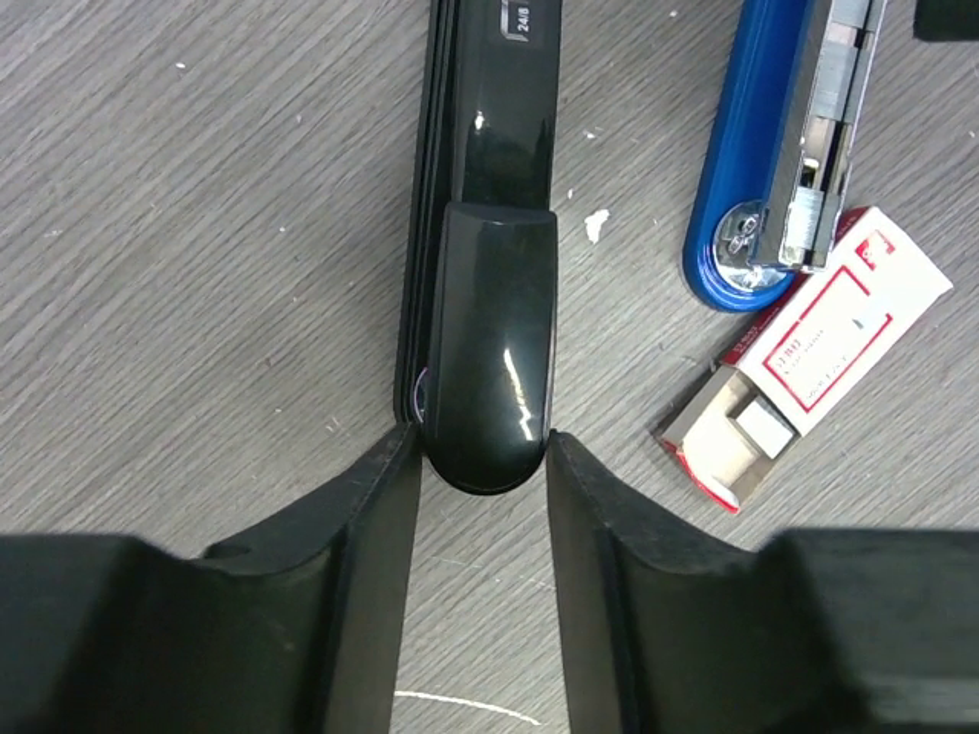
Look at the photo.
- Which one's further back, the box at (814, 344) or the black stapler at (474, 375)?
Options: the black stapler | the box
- the box
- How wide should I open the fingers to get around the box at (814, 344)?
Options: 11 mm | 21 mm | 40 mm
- 40 mm
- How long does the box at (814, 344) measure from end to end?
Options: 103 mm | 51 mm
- 103 mm
